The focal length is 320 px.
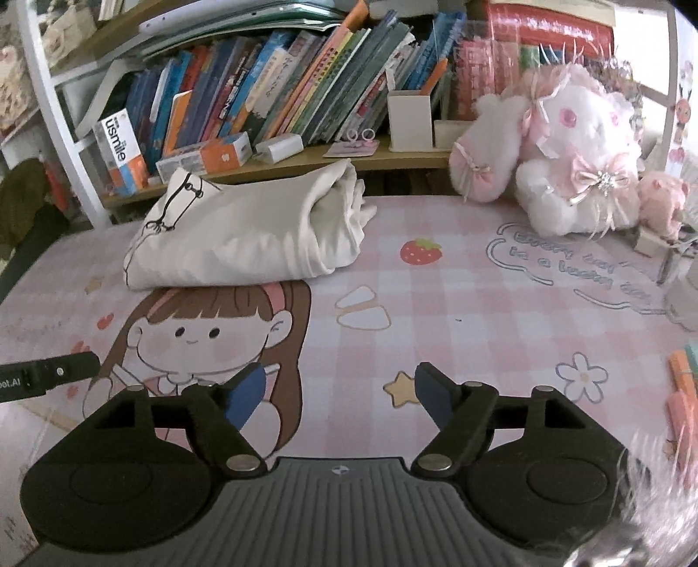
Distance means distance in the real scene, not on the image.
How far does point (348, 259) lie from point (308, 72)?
277 mm

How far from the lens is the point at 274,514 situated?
4.3 centimetres

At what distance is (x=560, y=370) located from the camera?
17.7 centimetres

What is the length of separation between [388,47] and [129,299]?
424mm

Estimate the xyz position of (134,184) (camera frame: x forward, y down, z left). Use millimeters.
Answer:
(441, -175, 333)

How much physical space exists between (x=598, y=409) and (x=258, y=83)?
505mm

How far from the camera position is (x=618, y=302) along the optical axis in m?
0.20

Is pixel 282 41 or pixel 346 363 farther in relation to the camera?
pixel 282 41

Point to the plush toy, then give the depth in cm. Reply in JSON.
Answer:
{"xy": [580, 153], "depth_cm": 21.8}

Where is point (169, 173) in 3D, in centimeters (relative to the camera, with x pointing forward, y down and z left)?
(42.5, -17.7, 25.4)

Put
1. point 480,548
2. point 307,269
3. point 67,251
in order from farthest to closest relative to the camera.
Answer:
1. point 67,251
2. point 307,269
3. point 480,548

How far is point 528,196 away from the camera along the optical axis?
26.1 centimetres

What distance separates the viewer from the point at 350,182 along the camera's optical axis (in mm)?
313

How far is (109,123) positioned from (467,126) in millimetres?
507

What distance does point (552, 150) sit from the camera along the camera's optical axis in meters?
0.23

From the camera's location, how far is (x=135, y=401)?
0.07m

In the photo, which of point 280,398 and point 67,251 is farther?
point 67,251

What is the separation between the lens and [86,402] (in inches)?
8.25
